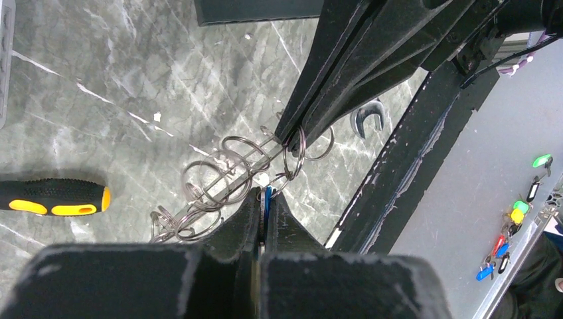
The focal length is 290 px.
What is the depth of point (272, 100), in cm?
29.7
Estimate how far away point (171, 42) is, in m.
0.245
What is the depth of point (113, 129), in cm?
24.3
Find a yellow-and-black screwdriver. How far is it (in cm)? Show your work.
Location: (52, 196)
Opposite edges: (55, 179), (55, 214)
Apparent size = 214 - 179 = 35 px
Physical size ≈ 2.7 cm
Distance = focal length · physical size / apparent size = 290 · 2.7 / 35 = 22.4 cm
